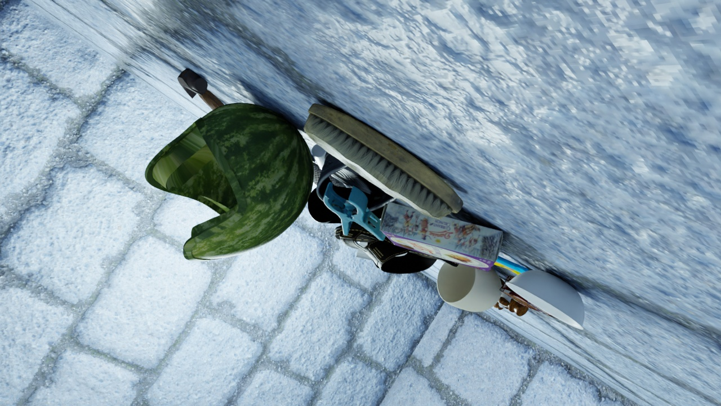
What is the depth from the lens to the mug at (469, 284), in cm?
98.3
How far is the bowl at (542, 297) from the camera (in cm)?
68.4
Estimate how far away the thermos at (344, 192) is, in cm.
91.0
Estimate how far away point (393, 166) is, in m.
0.535
